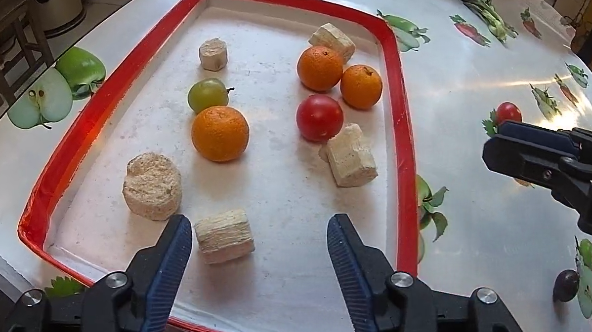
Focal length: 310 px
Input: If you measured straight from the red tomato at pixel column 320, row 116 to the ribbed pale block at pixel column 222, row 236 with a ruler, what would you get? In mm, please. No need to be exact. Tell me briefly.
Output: Straight line: 98 millimeters.
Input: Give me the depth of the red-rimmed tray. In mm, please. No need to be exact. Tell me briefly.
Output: I'd say 197 millimeters.
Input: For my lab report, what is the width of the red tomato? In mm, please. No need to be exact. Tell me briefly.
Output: 32 millimeters
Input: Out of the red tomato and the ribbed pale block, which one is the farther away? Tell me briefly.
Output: The red tomato, it's more distant.
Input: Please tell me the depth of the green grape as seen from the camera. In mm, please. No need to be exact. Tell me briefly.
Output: Depth: 200 millimeters.
